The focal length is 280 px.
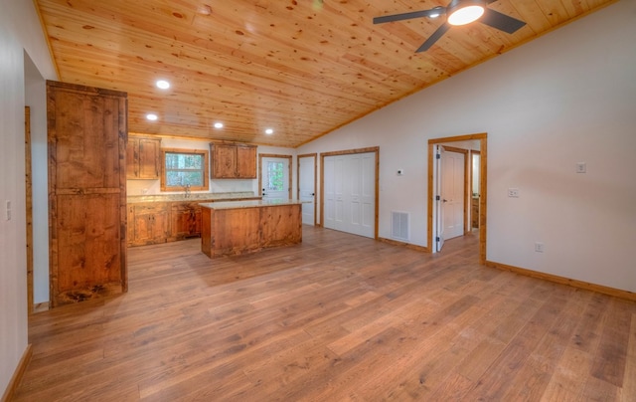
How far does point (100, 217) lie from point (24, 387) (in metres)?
1.80

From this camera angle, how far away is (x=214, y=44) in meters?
3.29

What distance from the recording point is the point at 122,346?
2242mm

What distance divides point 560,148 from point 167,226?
274 inches

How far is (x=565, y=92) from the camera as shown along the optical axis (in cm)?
368

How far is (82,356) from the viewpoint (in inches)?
82.9

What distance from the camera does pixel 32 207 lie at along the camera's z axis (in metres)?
2.81

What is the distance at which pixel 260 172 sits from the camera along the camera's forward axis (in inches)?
314

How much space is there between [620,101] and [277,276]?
4.78 m

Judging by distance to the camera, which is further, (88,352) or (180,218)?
(180,218)

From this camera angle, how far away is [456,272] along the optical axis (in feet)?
13.5

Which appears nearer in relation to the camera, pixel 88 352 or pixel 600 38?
pixel 88 352

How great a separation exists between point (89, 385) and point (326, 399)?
155 centimetres

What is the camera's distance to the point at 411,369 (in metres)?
2.00

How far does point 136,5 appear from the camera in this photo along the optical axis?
8.52 feet

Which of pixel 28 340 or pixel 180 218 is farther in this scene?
pixel 180 218

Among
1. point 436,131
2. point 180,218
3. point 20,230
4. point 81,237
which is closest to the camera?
point 20,230

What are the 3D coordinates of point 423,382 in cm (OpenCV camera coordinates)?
(72, 123, 187)

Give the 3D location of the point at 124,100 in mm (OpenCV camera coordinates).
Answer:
(-2263, -1181, 3230)

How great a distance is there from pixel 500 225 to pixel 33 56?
19.4ft

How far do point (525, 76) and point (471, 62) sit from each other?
822 millimetres

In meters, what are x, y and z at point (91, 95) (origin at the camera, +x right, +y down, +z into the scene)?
(-2.49, -1.17, 3.04)

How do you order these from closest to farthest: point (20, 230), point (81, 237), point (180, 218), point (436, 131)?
point (20, 230) → point (81, 237) → point (436, 131) → point (180, 218)
